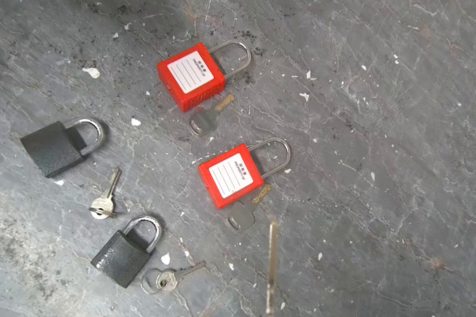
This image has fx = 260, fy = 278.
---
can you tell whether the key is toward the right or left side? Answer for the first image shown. Left
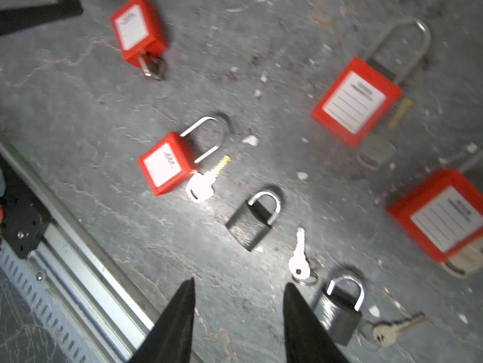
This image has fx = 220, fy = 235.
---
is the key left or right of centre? Right
